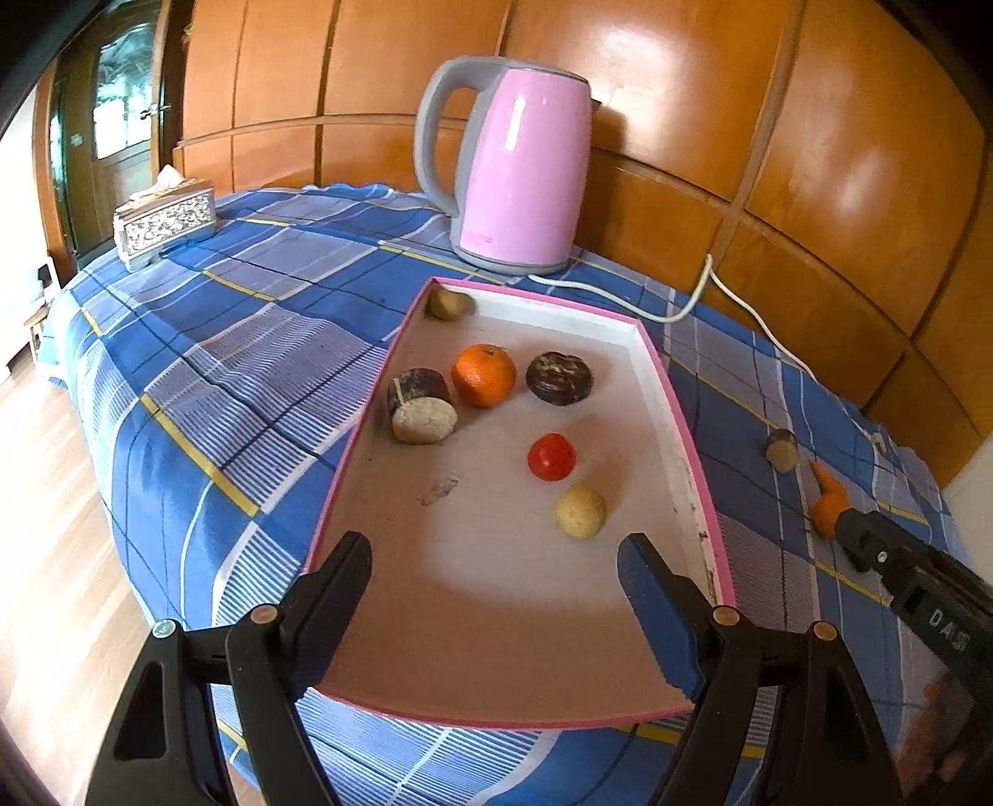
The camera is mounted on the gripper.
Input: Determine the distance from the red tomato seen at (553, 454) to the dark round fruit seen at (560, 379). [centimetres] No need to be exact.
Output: ~6 centimetres
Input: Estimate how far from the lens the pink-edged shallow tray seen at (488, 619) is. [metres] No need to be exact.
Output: ~0.15 metres
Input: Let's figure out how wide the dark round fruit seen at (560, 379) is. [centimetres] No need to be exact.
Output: ~4 centimetres
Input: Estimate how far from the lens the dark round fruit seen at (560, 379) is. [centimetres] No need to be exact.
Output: ~24 centimetres
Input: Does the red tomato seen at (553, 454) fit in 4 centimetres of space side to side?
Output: yes
